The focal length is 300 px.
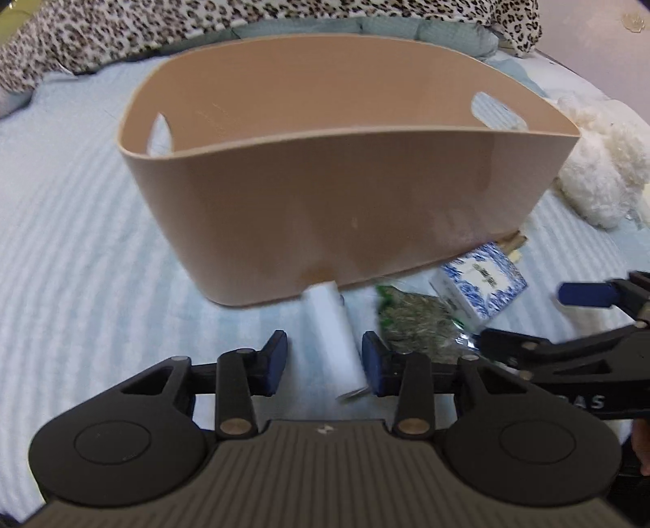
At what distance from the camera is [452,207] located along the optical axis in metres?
0.15

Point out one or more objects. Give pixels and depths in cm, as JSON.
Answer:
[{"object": "bed", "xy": [81, 244], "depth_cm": 18.9}, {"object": "tan basket", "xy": [345, 195], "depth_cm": 11.7}, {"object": "white tube", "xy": [337, 333], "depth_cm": 14.4}]

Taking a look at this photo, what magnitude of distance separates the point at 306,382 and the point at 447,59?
0.32 meters

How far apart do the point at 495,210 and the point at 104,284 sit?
26.9 cm

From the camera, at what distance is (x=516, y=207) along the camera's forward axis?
178mm

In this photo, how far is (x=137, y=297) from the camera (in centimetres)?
17.1

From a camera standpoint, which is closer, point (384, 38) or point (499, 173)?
point (499, 173)

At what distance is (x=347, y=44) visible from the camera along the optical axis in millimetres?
228

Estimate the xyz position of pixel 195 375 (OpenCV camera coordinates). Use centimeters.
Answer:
(-4.4, 3.7, 9.1)

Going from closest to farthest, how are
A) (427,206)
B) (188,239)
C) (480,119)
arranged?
(188,239) < (427,206) < (480,119)

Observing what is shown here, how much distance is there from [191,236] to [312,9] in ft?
2.07

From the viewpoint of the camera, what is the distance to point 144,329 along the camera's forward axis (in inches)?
6.24

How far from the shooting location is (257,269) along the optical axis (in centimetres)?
14.5

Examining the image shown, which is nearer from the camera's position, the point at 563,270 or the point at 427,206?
the point at 427,206

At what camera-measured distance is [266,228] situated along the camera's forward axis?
121mm

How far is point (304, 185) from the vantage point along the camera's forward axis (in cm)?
10.8

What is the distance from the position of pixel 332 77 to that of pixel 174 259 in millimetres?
215

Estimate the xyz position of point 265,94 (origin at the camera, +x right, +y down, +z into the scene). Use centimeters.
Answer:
(-5.5, -15.7, 24.5)
